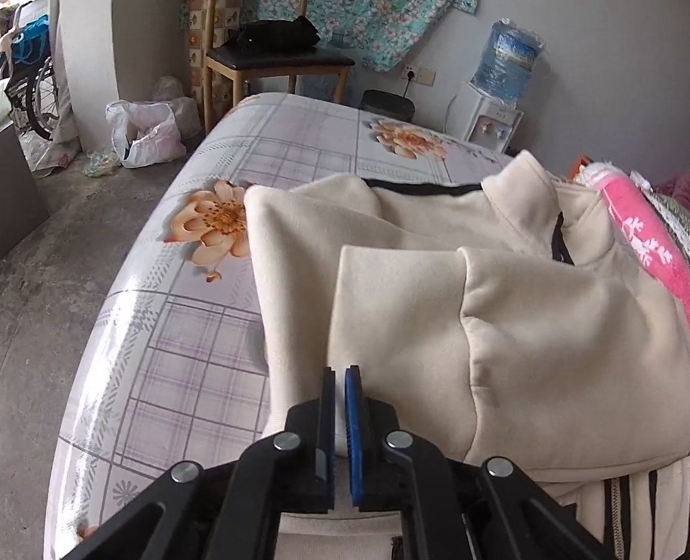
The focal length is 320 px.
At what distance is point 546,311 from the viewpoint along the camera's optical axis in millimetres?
153

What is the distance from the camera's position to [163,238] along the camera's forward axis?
0.192m

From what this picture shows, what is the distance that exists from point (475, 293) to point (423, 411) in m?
0.061

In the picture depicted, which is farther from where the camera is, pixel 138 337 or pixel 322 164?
pixel 322 164

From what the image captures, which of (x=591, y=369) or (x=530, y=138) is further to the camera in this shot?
(x=530, y=138)

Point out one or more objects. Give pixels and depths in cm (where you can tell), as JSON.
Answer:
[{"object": "flowered bed sheet", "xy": [185, 357], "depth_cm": 14.4}, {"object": "plastic bag", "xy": [143, 132], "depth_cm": 96.0}, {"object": "wooden chair", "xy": [275, 58], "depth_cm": 74.8}, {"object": "water dispenser", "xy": [495, 116]}, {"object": "cream jacket", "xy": [568, 341], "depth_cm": 14.3}]

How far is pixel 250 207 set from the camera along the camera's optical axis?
191 mm

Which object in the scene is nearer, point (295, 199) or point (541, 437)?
point (541, 437)

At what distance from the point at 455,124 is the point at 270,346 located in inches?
66.05

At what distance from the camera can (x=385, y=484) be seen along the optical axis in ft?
0.213

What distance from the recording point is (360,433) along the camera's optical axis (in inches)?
3.23

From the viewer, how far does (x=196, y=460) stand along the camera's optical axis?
115 mm

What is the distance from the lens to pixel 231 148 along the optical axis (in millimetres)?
273

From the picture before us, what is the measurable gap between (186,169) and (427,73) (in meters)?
1.556

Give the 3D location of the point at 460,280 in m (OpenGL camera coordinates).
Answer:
(0.055, 0.000, -0.147)

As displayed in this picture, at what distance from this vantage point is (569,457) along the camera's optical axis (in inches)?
4.64

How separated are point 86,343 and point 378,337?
30.17 inches

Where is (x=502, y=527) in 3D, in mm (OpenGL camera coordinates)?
(33, -50, -45)
